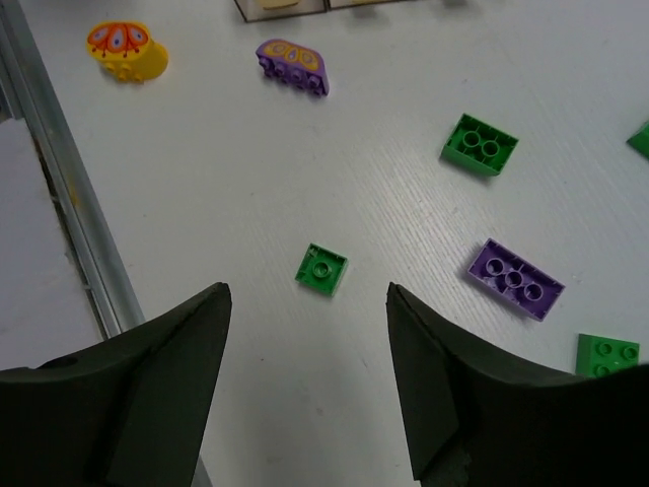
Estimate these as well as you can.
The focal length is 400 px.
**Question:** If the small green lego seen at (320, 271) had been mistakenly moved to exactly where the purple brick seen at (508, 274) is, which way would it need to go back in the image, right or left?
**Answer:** Left

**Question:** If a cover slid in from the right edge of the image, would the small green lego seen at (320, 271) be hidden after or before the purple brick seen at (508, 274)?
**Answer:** After

